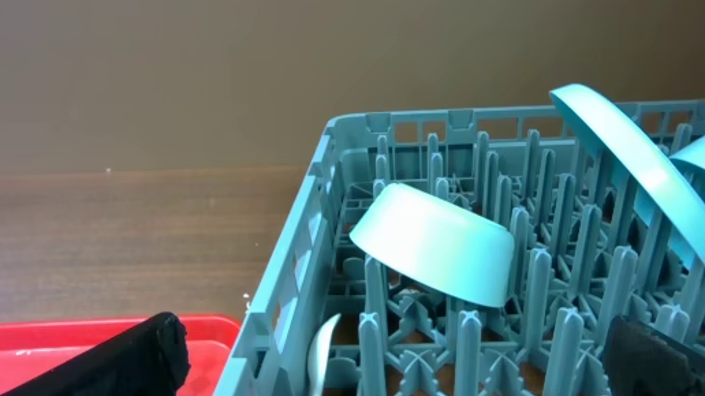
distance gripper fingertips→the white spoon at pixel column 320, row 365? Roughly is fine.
20 centimeters
